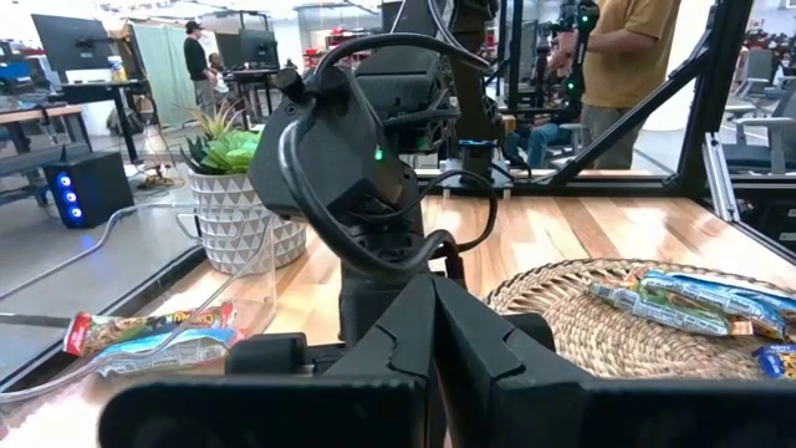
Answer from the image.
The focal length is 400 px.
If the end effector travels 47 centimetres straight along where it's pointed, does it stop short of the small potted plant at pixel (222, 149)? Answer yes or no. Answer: no
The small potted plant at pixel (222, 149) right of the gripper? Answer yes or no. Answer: no
